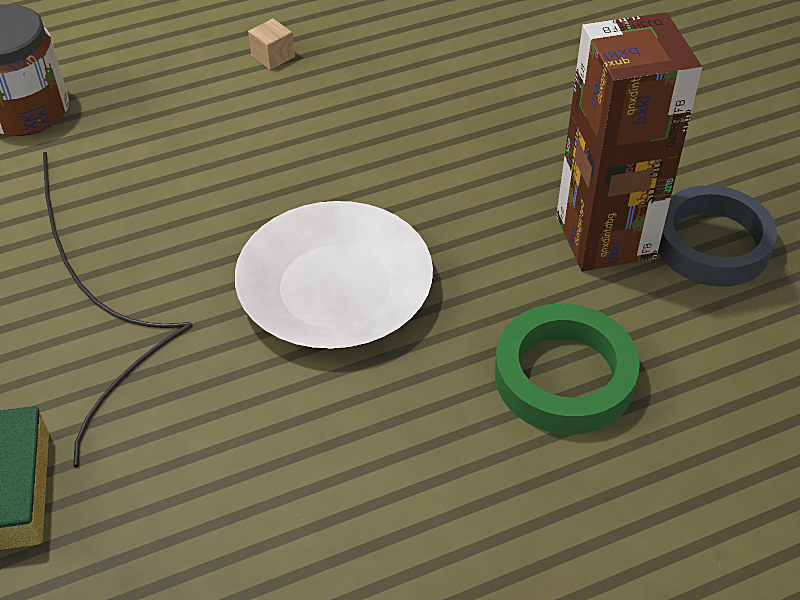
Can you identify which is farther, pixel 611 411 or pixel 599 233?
pixel 599 233

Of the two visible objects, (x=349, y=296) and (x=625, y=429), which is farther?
(x=349, y=296)

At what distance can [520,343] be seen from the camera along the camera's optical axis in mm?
879

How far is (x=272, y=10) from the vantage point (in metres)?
1.212

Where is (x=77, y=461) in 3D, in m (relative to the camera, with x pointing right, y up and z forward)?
(-0.241, -0.120, 0.836)

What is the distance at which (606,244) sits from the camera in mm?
939

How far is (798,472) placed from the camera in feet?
2.717

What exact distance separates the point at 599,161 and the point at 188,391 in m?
0.367

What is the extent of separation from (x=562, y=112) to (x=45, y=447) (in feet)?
1.895

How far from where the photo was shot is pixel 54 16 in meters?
1.208

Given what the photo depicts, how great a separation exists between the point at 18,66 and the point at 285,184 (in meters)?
0.265

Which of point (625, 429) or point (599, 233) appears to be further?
point (599, 233)

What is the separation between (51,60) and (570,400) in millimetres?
583

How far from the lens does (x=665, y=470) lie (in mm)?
830

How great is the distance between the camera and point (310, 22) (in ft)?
3.927

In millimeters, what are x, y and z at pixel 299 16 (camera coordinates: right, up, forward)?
(-108, 305, 1204)

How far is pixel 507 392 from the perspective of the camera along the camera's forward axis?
858 millimetres
